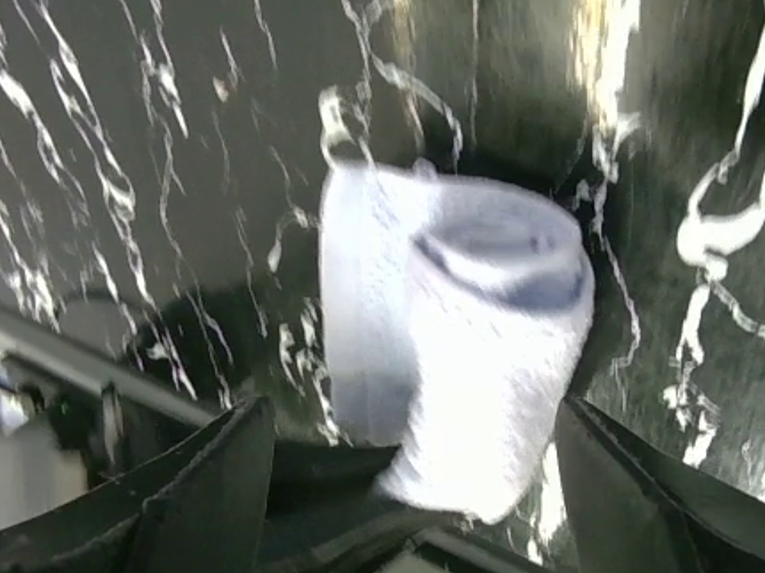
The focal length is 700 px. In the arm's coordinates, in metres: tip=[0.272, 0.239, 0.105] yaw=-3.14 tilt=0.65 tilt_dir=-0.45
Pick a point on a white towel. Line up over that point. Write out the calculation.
White towel: pixel (456, 280)
Going straight down, the gripper lands at: (518, 305)
Gap right in the image ~ -0.016 m
Gap up in the image ~ 0.004 m
Image right, in the arm's axes = (cos(yaw), sin(yaw)) = (cos(-3.14), sin(-3.14)) = (-1.000, -0.002)
Image up, in the arm's axes = (-sin(yaw), cos(yaw)) = (0.002, -1.000)
Move = gap right * image right + gap up * image up = -0.016 * (-1.000, -0.002) + 0.004 * (0.002, -1.000) = (0.016, -0.004) m
New position = tip + move = (0.272, 0.239) + (0.016, -0.004) = (0.288, 0.235) m
Distance to move = sqrt(0.016**2 + (-0.004)**2) = 0.016 m
Lined up to begin with (within 0.02 m)? 0.016 < 0.02, so yes
